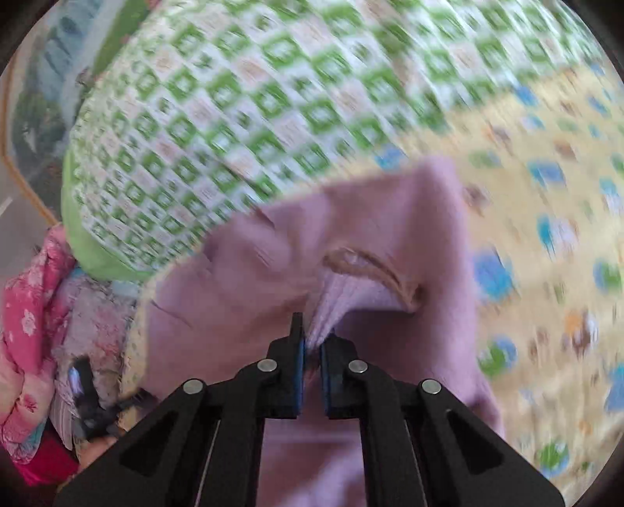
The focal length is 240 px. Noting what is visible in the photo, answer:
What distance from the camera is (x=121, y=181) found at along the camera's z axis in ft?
1.001

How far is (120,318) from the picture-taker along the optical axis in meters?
0.492

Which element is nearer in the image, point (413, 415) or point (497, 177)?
point (413, 415)

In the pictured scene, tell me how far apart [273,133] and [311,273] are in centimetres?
17.9

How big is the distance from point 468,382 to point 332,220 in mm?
187

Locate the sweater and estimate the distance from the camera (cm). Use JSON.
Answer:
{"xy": [390, 218], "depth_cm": 18.3}

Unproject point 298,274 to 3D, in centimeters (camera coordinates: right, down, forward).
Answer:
(-1.1, 1.6, 22.8)

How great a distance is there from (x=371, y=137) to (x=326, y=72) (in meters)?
0.095

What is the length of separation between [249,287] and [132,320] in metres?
0.492

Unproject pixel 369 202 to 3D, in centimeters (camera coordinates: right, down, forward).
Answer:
(5.5, -4.9, 21.0)

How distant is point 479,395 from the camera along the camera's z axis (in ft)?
0.312

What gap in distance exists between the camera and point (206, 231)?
0.397 meters

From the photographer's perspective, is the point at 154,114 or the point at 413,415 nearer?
the point at 413,415

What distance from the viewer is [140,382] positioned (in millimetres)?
354

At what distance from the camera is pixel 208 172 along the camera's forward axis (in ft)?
1.006

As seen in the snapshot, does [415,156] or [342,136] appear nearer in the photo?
[415,156]

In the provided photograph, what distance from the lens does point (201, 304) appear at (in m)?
0.297

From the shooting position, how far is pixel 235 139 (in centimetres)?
27.0
